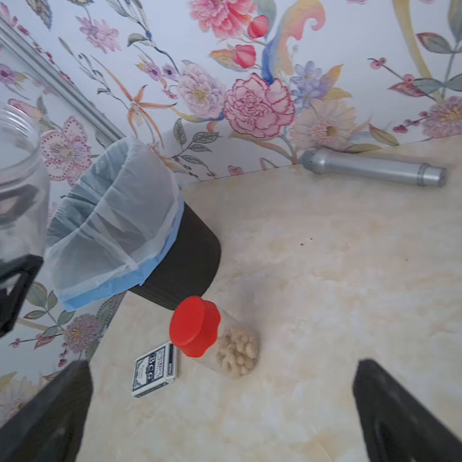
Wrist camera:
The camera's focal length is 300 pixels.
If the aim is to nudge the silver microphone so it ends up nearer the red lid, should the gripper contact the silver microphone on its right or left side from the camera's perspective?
Right

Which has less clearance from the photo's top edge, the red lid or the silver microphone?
The silver microphone

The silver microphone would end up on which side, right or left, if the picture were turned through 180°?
Left

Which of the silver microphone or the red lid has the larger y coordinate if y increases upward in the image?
The silver microphone

